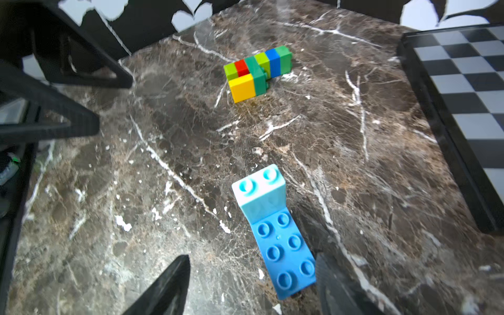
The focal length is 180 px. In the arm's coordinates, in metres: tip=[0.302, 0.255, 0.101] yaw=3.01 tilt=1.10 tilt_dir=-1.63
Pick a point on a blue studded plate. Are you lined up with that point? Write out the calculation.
Blue studded plate: at (283, 251)
Where the gripper would land if lowered vertically: (262, 279)
Gap right in the image ≈ 0.019 m
Gap up in the image ≈ 0.011 m
Image right, in the arm's axes = (cos(yaw), sin(yaw)) = (cos(3.01), sin(3.01)) = (-0.991, 0.131)
Image up, in the arm's axes = (-sin(yaw), cos(yaw)) = (-0.131, -0.991)
Move = gap right * image right + gap up * image up = 0.019 * (-0.991, 0.131) + 0.011 * (-0.131, -0.991) = (-0.020, -0.008) m
Goal = tip + move = (0.302, 0.255) + (-0.020, -0.008) = (0.282, 0.247) m
Length of the move = sqrt((-0.020)^2 + (-0.008)^2) = 0.022 m
Lined up (within 0.02 m)? 0.022 >= 0.02, so no
